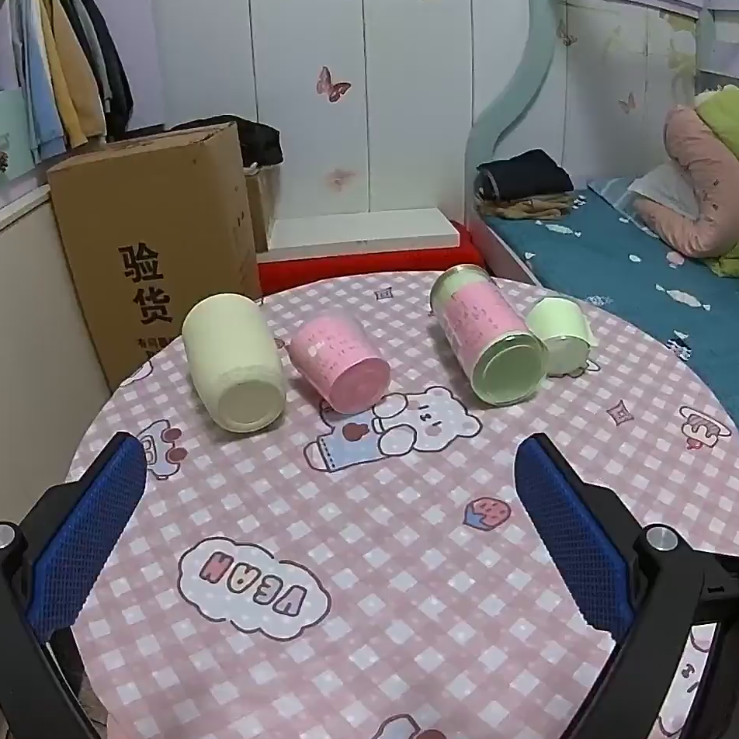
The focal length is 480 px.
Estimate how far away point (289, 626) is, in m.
0.222
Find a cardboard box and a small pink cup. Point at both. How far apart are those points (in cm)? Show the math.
Cardboard box: pixel (156, 240), depth ≈ 107.8 cm
Small pink cup: pixel (340, 368), depth ≈ 35.6 cm
Difference across the image ≈ 46.6 cm
Depth difference = 107.8 - 35.6 = 72.2 cm
Total distance = √(difference across the image² + depth difference²) = √(46.6² + 72.2²) = 85.9 cm
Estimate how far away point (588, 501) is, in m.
0.076
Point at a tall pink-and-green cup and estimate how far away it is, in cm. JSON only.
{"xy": [490, 345], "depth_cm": 34.6}
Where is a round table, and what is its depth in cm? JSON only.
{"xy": [408, 581], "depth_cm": 24.4}
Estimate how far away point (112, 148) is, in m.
1.117
